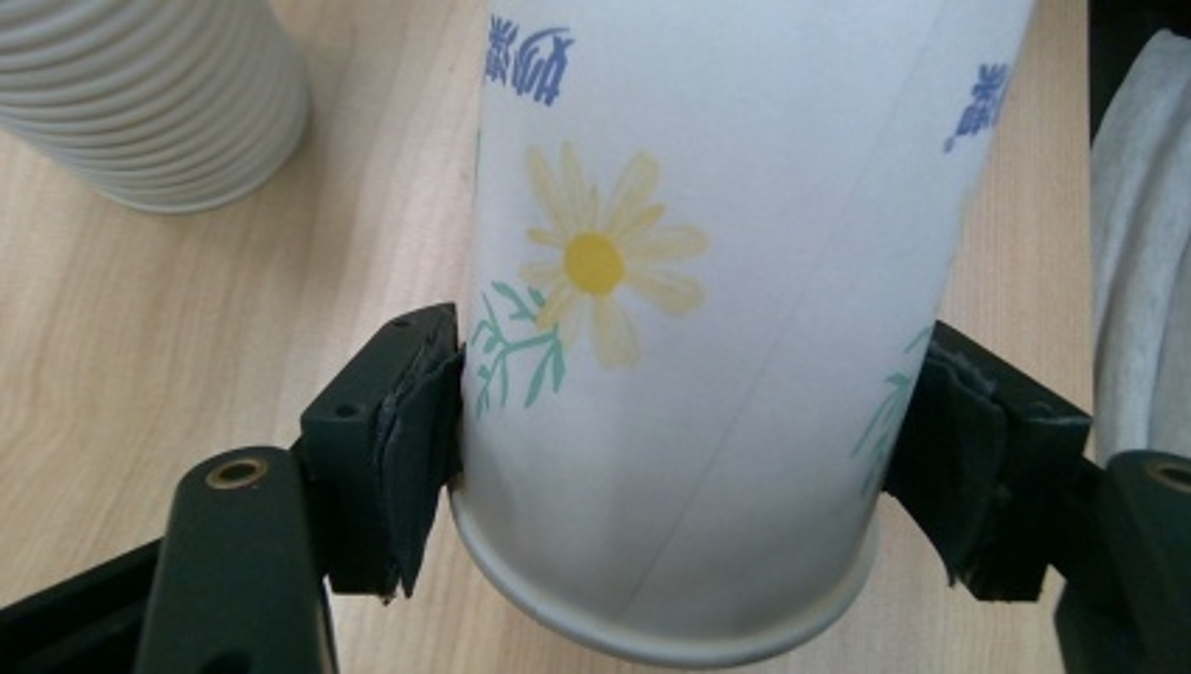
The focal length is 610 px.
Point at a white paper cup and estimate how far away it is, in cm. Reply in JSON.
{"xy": [734, 147], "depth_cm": 5.7}
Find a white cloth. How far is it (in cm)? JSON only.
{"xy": [1144, 139], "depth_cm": 21.7}
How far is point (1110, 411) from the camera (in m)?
0.193
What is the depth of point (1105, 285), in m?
0.207
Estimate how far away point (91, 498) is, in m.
0.159
